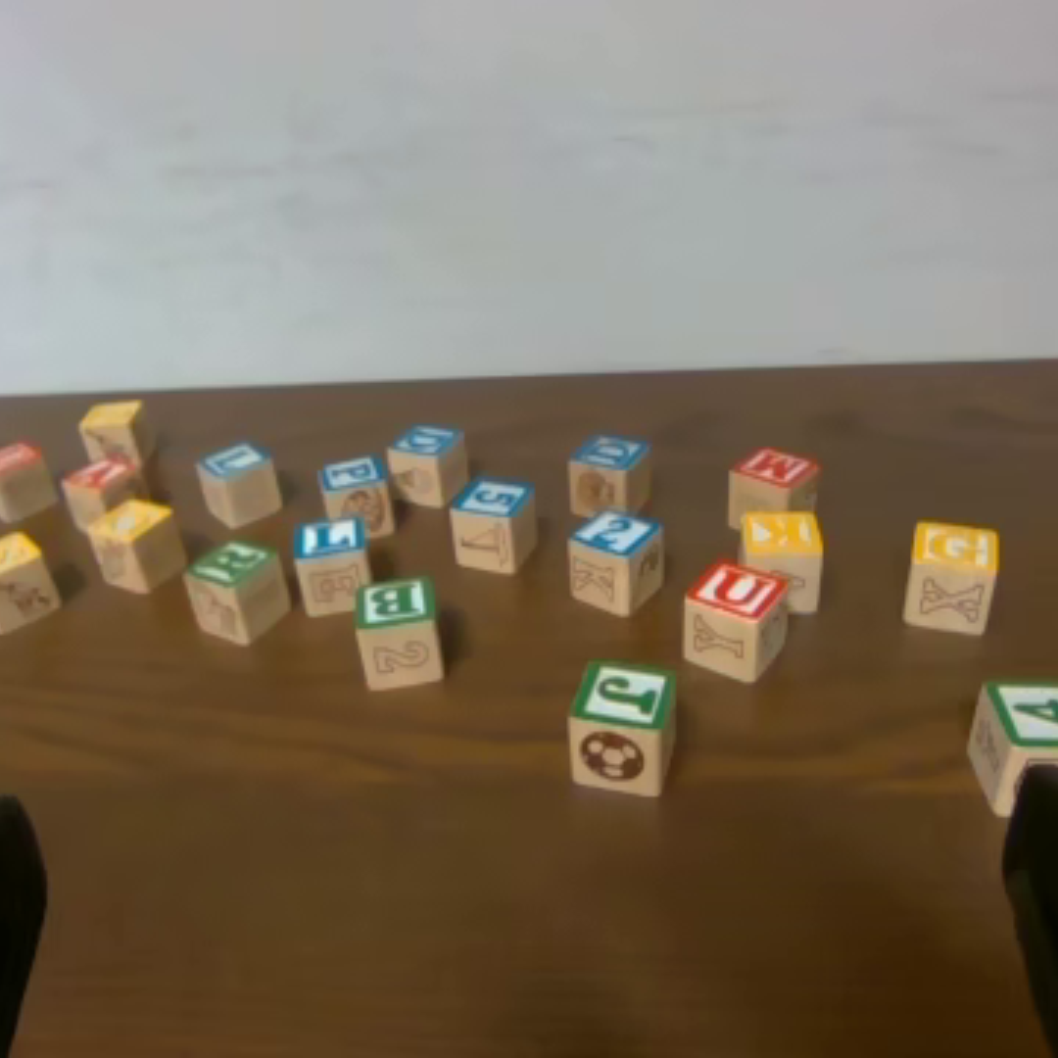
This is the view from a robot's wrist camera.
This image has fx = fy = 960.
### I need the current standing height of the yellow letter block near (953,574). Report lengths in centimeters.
About 3.2 centimetres

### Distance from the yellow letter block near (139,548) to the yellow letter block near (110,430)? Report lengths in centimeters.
About 13.8 centimetres

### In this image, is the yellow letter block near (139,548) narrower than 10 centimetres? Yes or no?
Yes

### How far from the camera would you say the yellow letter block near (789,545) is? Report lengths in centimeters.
About 38.0 centimetres

